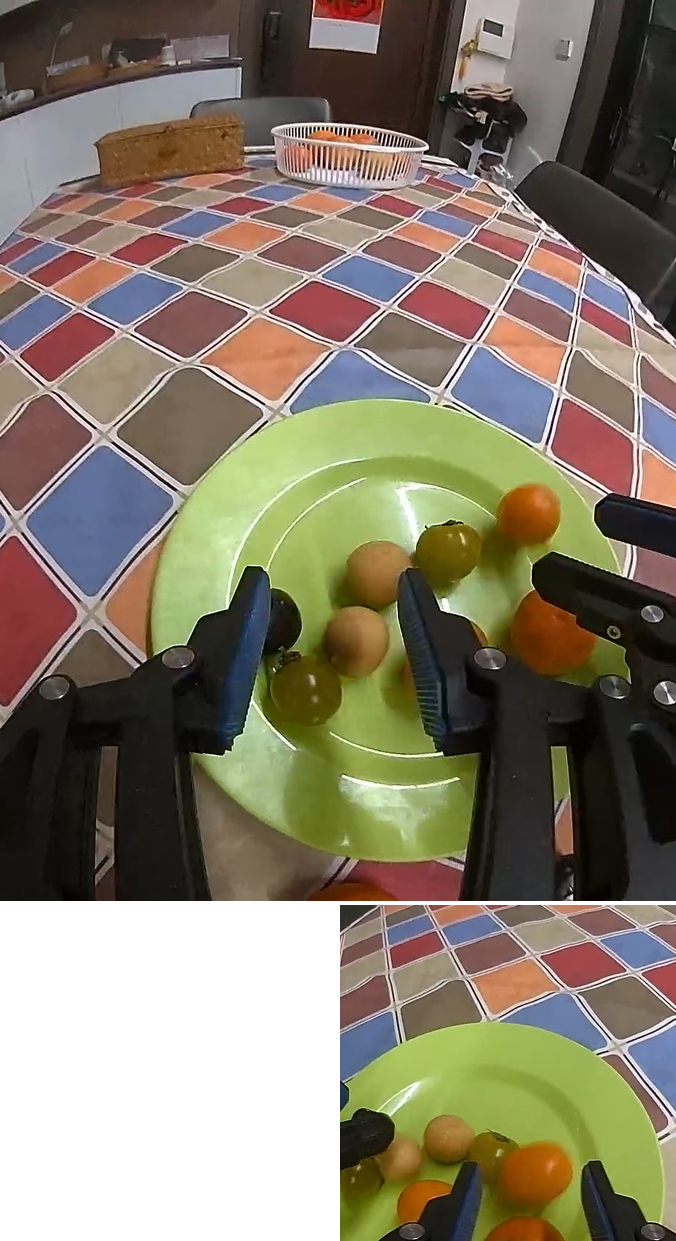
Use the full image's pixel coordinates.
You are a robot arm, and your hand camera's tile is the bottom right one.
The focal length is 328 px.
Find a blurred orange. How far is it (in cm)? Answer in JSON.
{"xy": [535, 1175], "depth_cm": 15.1}
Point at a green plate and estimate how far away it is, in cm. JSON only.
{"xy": [526, 1046], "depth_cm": 22.1}
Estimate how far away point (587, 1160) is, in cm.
17.7
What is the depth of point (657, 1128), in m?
0.194
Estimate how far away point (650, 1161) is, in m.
0.161
